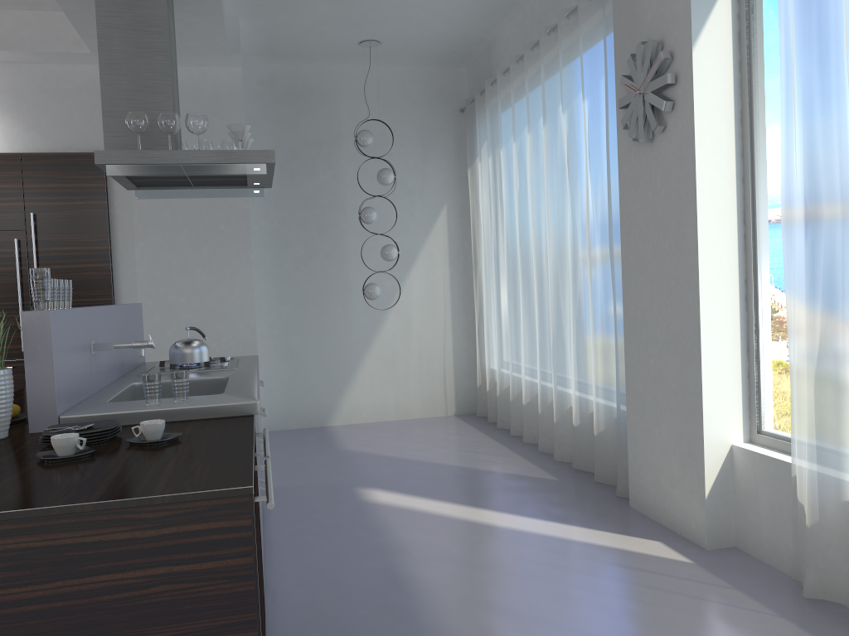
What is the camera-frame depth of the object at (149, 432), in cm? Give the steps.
Edges: (126, 438), (178, 438)
Real size parallel to the image plane ≈ 17.0 cm
Size in the image = 178 - 126 = 52 px
Focal length ≈ 740 px
Distance from the camera = focal length · real size / size in the image = 740 · 17.0 / 52 = 241.9 cm
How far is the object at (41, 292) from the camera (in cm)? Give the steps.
Edges: (41, 277), (41, 310)
Real size parallel to the image plane ≈ 12.1 cm
Size in the image = 310 - 277 = 33 px
Distance from the camera = focal length · real size / size in the image = 740 · 12.1 / 33 = 271.3 cm
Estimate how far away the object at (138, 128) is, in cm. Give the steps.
Edges: (126, 116), (141, 148)
Real size parallel to the image plane ≈ 19.3 cm
Size in the image = √((141 - 126)² + (148 - 116)²) = 35 px
Distance from the camera = focal length · real size / size in the image = 740 · 19.3 / 35 = 408.1 cm
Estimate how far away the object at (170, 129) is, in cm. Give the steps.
Edges: (170, 112), (170, 150)
Real size parallel to the image plane ≈ 20.4 cm
Size in the image = 150 - 112 = 38 px
Distance from the camera = focal length · real size / size in the image = 740 · 20.4 / 38 = 397.3 cm
